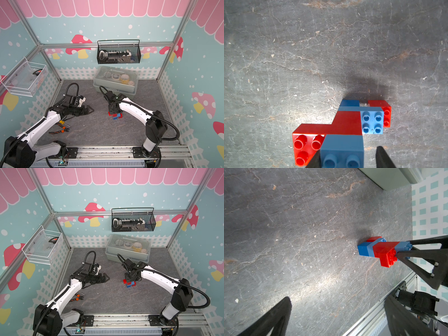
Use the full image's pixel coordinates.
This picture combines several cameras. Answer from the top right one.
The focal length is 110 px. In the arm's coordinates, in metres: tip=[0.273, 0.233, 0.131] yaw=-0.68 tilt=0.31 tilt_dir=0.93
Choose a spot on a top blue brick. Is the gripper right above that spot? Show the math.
Top blue brick: at (341, 144)
Going straight down, the gripper lands at: (349, 158)
Offset right in the image ≈ -0.006 m
Offset up in the image ≈ 0.018 m
Image right, in the arm's axes = (cos(yaw), sin(yaw)) = (cos(-0.68), sin(-0.68)) = (0.778, -0.629)
Image up, in the arm's axes = (-sin(yaw), cos(yaw)) = (0.629, 0.778)
Move = offset right × image right + offset up × image up = -0.006 × (0.778, -0.629) + 0.018 × (0.629, 0.778) = (0.007, 0.018) m
New position = tip + move = (0.273, 0.233) + (0.007, 0.018) = (0.280, 0.251) m
Length of the move = √(0.007² + 0.018²) = 0.019 m
Lined up (within 0.02 m)? 0.019 < 0.02, so yes
